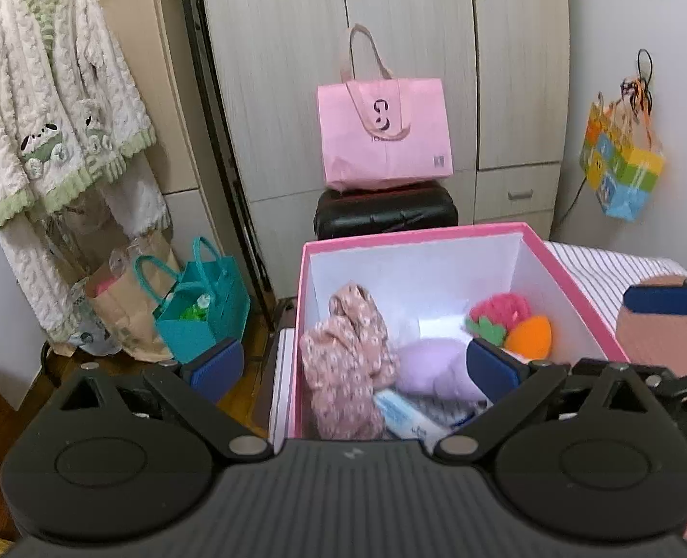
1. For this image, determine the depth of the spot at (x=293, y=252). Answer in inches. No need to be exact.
44
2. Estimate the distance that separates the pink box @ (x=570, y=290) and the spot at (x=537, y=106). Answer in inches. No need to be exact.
37
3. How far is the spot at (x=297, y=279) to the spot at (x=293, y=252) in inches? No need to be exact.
4
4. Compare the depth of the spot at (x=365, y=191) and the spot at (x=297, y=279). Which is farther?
spot at (x=297, y=279)
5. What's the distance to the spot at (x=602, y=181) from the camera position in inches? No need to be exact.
28
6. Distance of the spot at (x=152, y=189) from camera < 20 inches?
No.
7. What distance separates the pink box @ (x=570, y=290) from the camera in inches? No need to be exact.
9
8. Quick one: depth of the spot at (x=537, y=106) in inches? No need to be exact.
35
